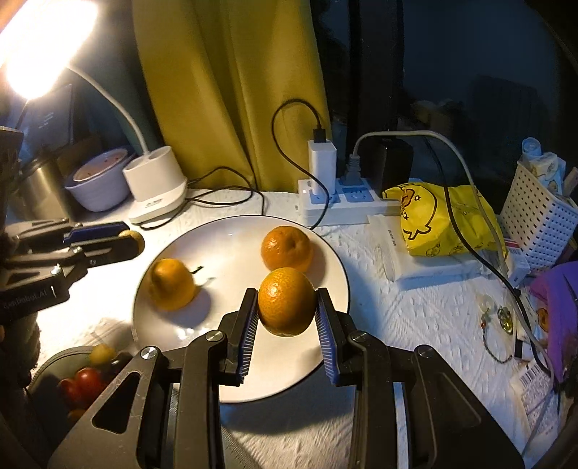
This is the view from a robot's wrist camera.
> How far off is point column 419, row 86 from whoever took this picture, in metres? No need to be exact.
Depth: 0.26 metres.
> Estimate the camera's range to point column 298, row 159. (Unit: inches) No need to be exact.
It's 11 inches away.
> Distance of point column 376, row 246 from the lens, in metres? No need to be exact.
0.22 metres or so.
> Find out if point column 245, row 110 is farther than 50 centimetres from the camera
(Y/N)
N
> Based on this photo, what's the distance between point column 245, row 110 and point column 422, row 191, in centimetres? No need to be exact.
The distance is about 23 centimetres.
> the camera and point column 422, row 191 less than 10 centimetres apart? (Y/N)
N
